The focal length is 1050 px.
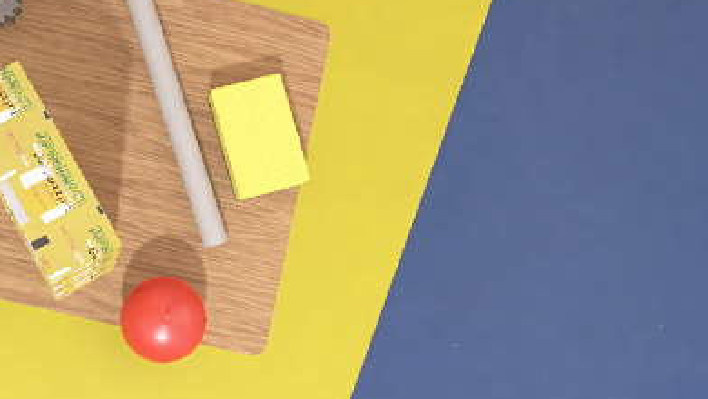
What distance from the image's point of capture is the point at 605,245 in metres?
2.019

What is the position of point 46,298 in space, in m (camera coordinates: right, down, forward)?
(-0.293, 0.095, 0.976)

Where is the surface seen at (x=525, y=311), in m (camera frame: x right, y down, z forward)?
(0.306, 0.203, 1.960)

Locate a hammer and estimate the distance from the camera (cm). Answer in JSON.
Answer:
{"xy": [157, 57], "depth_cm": 101.4}

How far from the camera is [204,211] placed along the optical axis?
100.3 centimetres

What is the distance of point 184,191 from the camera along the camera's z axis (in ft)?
3.367

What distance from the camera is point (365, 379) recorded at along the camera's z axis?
6.116 feet

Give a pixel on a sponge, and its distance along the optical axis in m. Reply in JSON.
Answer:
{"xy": [258, 136], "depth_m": 1.021}

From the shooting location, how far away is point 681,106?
6.898ft

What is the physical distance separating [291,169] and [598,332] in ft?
3.674

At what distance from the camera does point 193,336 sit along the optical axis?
0.944m

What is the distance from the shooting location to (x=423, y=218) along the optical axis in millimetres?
1937

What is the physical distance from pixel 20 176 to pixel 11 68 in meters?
0.085

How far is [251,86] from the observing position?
102.7cm
